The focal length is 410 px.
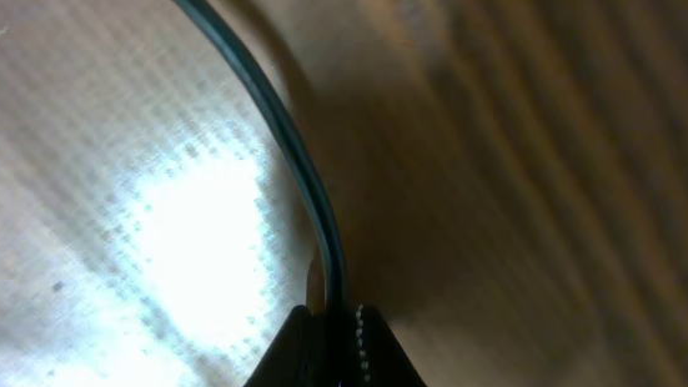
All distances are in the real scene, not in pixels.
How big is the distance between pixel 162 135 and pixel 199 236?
25 millimetres

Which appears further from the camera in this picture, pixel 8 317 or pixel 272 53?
pixel 8 317

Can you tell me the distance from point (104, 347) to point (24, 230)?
36 mm

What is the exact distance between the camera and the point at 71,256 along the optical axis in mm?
97

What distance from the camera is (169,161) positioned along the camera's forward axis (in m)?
0.089

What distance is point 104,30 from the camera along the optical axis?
8.0 cm

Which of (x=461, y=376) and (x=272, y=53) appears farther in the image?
(x=461, y=376)

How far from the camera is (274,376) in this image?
0.205 feet

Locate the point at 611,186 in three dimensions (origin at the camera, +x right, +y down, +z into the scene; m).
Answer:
(0.060, -0.002, 0.091)

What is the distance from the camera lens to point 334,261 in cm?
9.3

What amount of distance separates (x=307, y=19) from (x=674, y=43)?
0.074 meters

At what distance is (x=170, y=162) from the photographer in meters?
0.089

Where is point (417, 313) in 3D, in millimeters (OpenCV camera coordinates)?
(18, 30, 102)

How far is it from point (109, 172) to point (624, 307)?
5.02 inches

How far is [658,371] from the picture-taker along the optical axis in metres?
0.108

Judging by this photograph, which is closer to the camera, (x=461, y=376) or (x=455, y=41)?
(x=455, y=41)

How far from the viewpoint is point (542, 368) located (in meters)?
0.108

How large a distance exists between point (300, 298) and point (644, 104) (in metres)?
0.088

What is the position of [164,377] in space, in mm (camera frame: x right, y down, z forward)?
(-48, 49, 108)

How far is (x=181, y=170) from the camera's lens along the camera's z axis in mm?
90

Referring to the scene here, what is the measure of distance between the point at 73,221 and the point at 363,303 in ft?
0.237
